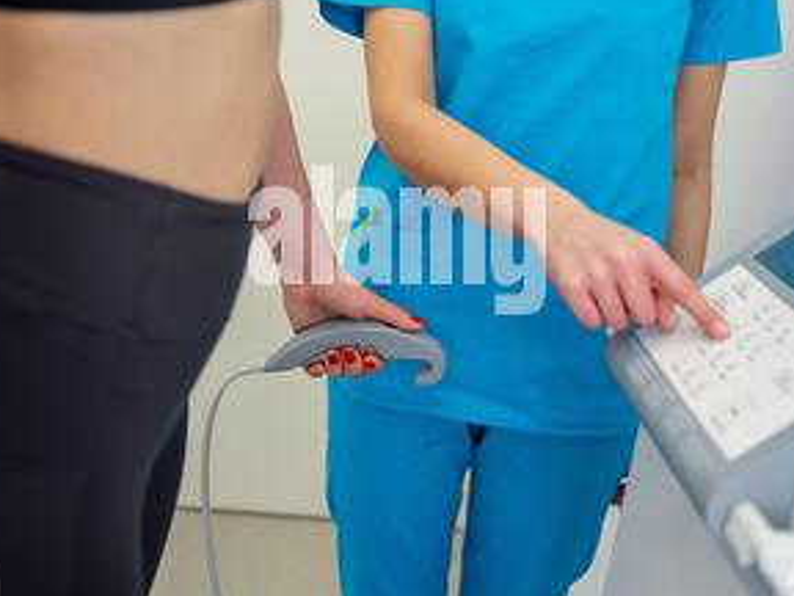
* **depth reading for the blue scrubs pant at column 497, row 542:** 2.14 meters
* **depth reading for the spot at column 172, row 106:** 1.34 meters
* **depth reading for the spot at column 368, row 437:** 2.12 meters
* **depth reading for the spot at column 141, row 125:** 1.32 meters
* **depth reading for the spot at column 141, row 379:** 1.36 meters
